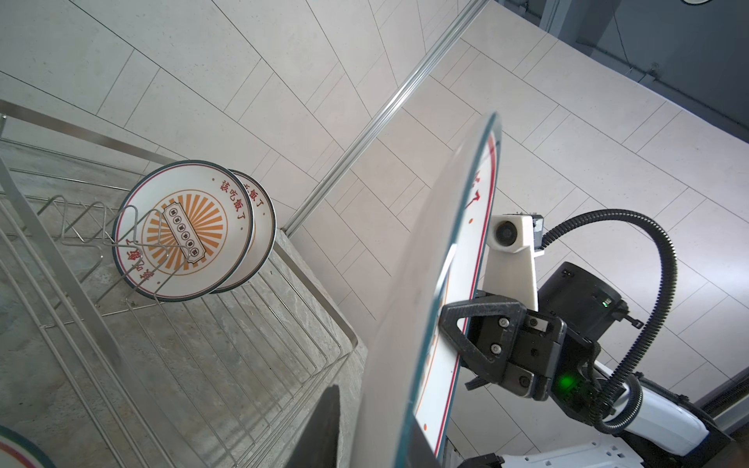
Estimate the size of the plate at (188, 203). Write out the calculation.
Actual size: about 17.8 cm
Opposite edges: (137, 185), (228, 277)
Size in the image = sqrt((228 - 137)^2 + (277 - 185)^2) = 129 px
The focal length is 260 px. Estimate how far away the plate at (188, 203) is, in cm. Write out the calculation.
Distance = focal length * actual size / size in the image = 260 * 17.8 / 129 = 35.9 cm
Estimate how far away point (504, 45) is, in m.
0.778
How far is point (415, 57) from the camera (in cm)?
79.9
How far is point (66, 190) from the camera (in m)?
0.370
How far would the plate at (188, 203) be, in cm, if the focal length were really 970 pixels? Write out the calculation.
Distance = focal length * actual size / size in the image = 970 * 17.8 / 129 = 133.8 cm
